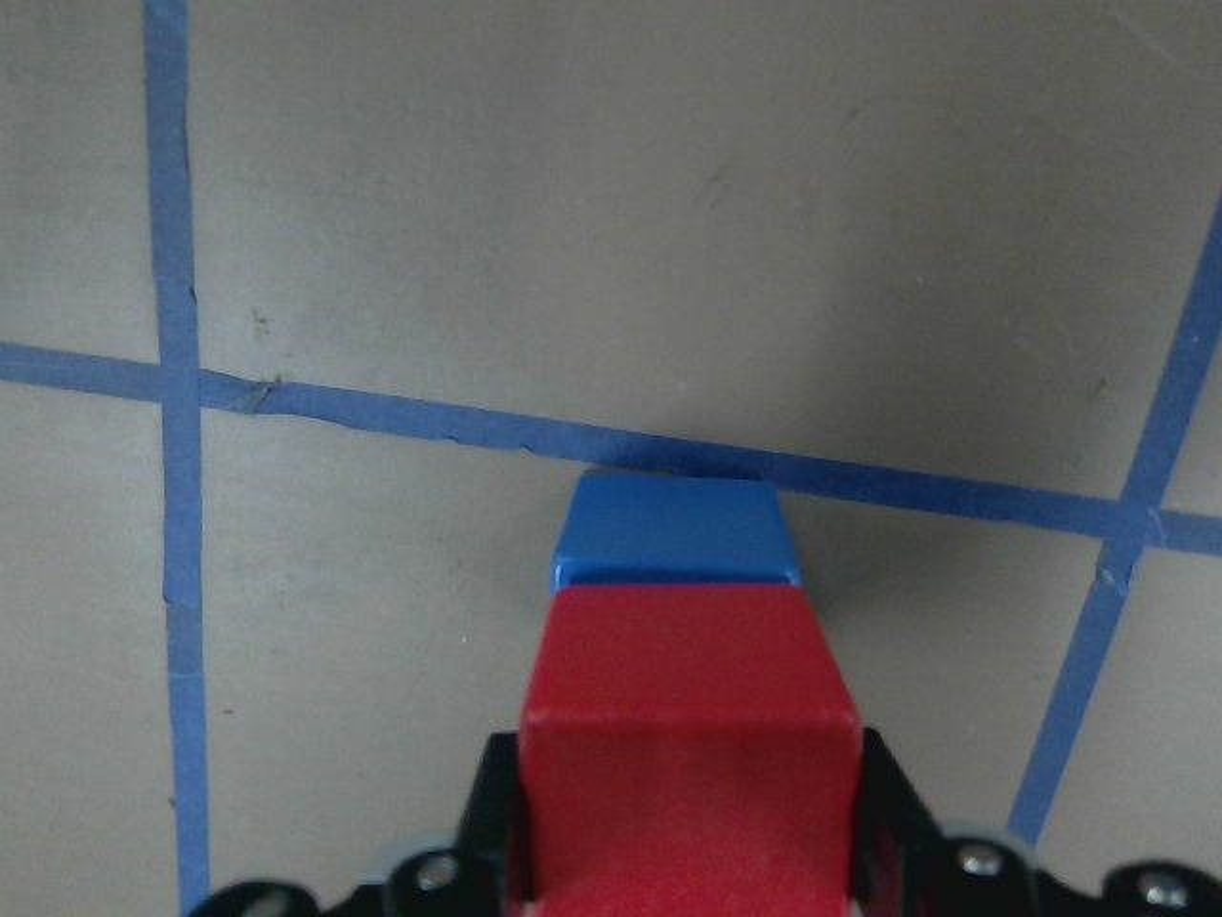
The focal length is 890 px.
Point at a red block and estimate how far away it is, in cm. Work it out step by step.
Pixel: (690, 740)
Edges: (520, 750), (860, 750)
Span in the image = 860 - 520 = 340 px
Actual span ≈ 4.9 cm
Depth = focal length × actual span / span in the image = 890 × 4.9 / 340 = 12.8 cm
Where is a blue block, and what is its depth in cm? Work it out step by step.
Pixel: (634, 526)
Edges: (562, 531), (784, 526)
Span in the image = √((784 - 562)² + (531 - 526)²) = 222 px
Actual span ≈ 4.8 cm
Depth = focal length × actual span / span in the image = 890 × 4.8 / 222 = 19.2 cm
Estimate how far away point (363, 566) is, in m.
0.233
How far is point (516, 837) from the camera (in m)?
0.131
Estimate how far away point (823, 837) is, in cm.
12.9
